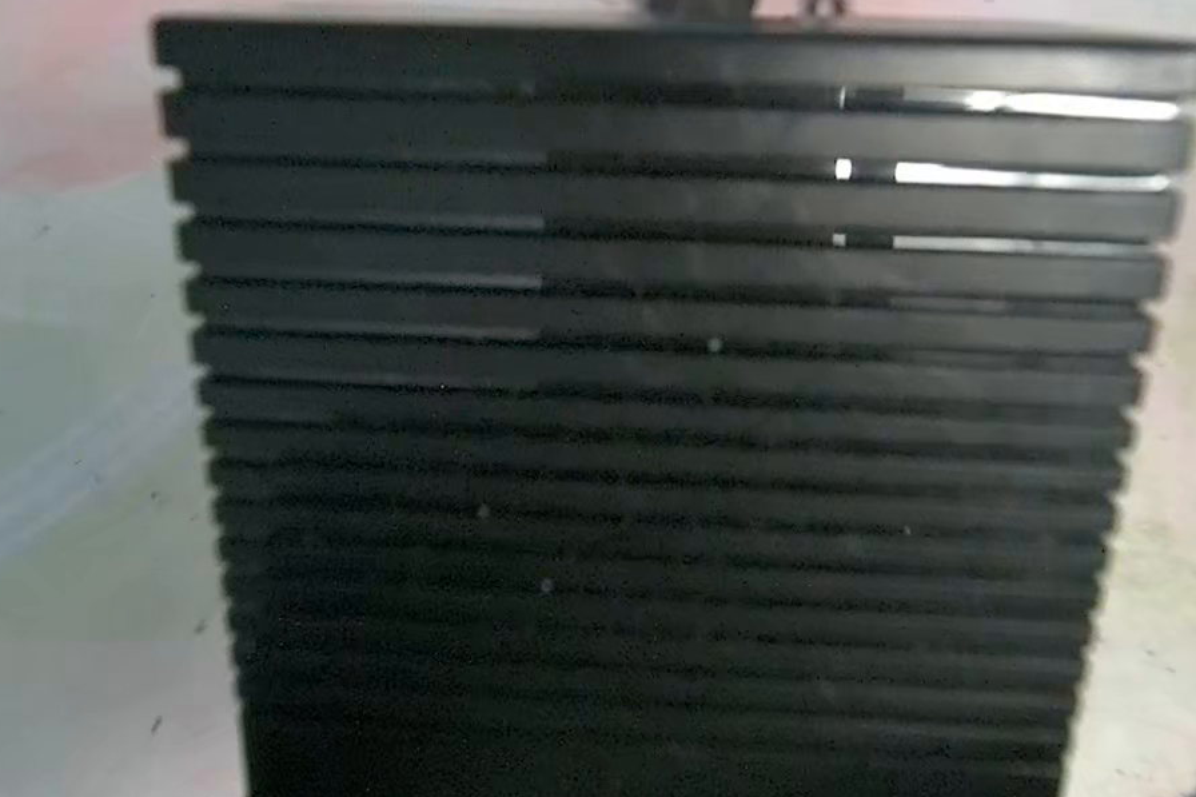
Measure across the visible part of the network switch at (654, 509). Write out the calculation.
Actual size ≈ 6.3 cm
Edge pixels: (214, 509), (1116, 509)
Apparent size = 1116 - 214 = 902 px
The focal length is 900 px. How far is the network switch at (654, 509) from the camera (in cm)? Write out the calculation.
Distance from the camera = focal length * actual size / apparent size = 900 * 6.3 / 902 = 6.3 cm
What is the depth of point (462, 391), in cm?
6.1
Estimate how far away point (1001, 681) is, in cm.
6.5
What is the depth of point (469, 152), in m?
0.057
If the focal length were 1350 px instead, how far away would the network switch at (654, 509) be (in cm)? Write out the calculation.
Distance from the camera = focal length * actual size / apparent size = 1350 * 6.3 / 902 = 9.4 cm
